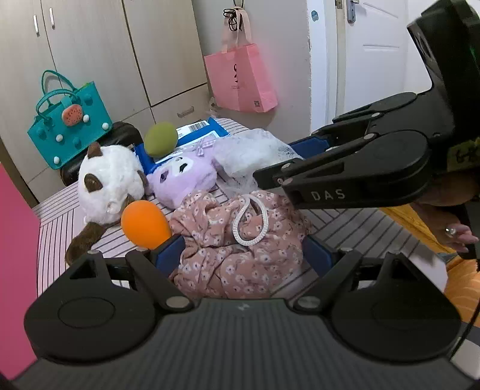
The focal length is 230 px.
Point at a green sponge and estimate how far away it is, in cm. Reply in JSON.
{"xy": [160, 140], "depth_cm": 24.3}
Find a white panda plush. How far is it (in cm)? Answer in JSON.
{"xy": [112, 180], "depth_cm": 18.1}
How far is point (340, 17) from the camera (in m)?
0.53
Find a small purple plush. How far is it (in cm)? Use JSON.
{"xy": [189, 172], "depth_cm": 19.8}
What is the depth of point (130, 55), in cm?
75.2
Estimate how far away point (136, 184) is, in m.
0.20
